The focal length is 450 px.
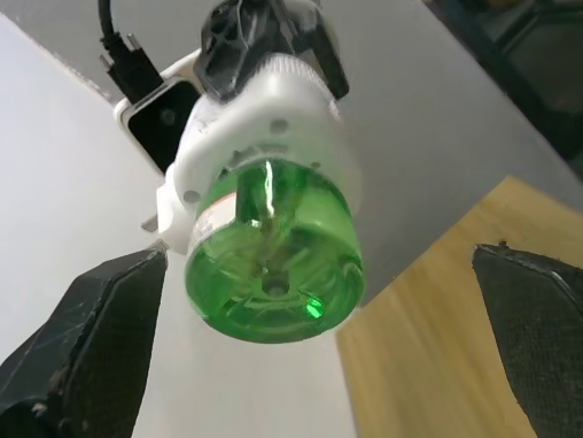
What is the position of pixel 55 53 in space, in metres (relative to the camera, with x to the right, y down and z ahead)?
(-0.340, -0.238, 0.637)

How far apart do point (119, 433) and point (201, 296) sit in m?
0.046

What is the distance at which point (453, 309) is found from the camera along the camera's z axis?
0.463m

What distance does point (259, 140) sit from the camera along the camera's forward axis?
5.17 inches

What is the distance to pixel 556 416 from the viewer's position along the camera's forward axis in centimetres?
7.4

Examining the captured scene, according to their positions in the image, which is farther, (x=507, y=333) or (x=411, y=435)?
(x=411, y=435)

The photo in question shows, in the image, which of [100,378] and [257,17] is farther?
[257,17]

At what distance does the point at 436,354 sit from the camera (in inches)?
17.42

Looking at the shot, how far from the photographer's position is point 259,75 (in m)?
0.140

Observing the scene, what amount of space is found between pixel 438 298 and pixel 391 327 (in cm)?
7.0

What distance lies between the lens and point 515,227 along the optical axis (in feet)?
1.560

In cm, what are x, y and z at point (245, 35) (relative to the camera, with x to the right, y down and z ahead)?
(-1.6, -6.3, 15.5)

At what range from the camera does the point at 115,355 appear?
0.071m

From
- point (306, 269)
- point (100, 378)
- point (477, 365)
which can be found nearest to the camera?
point (100, 378)

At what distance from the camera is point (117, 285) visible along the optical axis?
0.075 m

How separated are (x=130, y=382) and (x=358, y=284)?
0.198ft

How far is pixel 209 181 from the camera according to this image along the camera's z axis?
0.449 feet

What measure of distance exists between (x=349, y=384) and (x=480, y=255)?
46.4 centimetres

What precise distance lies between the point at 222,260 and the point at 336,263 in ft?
0.093

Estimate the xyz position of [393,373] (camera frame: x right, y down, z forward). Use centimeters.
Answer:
(10.8, 16.4, 47.9)

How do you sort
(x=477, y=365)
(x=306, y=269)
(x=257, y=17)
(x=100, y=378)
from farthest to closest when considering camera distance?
(x=477, y=365)
(x=257, y=17)
(x=306, y=269)
(x=100, y=378)

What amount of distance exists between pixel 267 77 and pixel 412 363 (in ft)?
1.315

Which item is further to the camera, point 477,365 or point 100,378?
point 477,365
